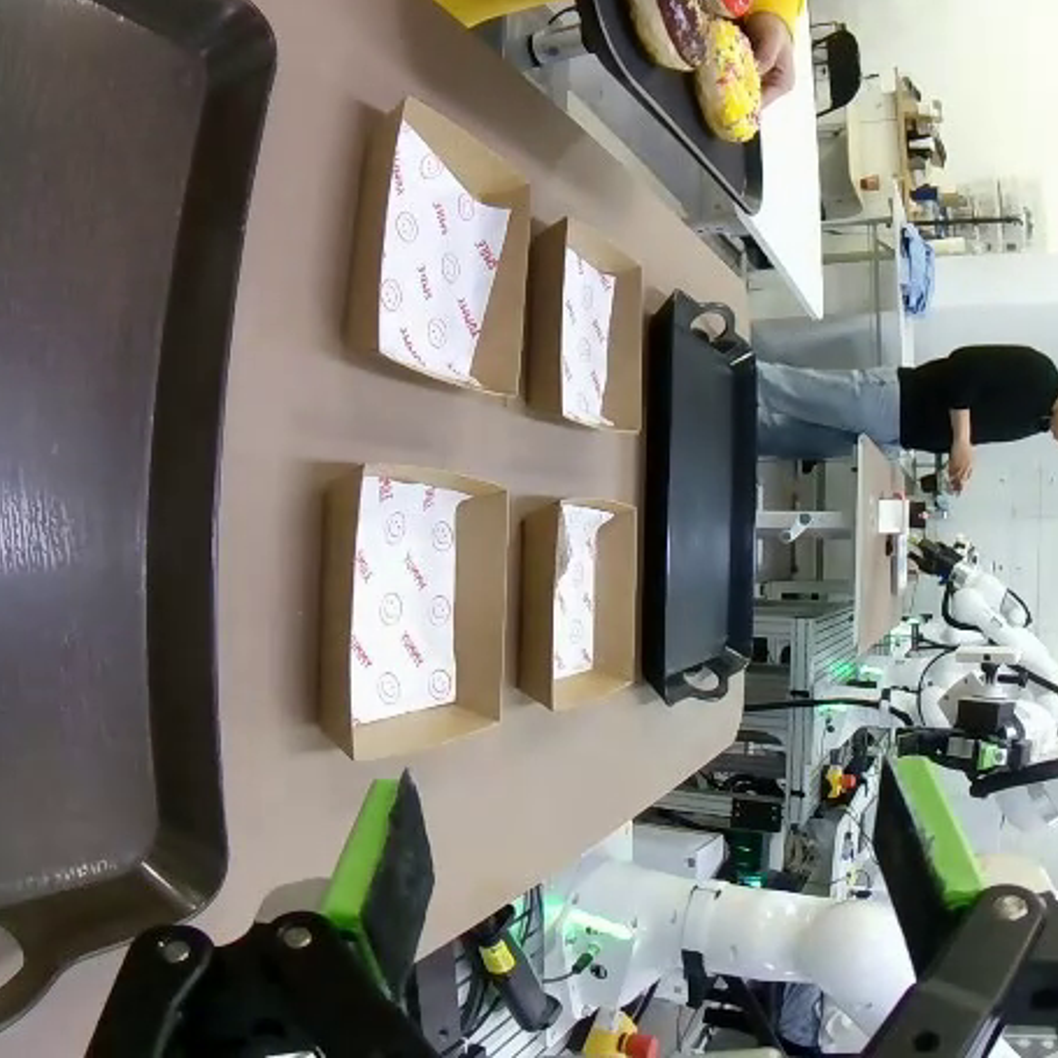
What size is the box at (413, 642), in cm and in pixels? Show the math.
Real size ≈ 15.6 cm
Edge pixels: (410, 751), (418, 467)
Size in the image = √((418 - 410)² + (751 - 467)²) = 284 px
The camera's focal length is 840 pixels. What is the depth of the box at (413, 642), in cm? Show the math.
Distance from the camera = focal length × real size / size in the image = 840 × 15.6 / 284 = 46.1 cm
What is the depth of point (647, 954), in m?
0.874
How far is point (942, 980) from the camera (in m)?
0.079
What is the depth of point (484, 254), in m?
0.517
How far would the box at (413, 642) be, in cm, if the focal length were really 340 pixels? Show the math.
Distance from the camera = focal length × real size / size in the image = 340 × 15.6 / 284 = 18.7 cm
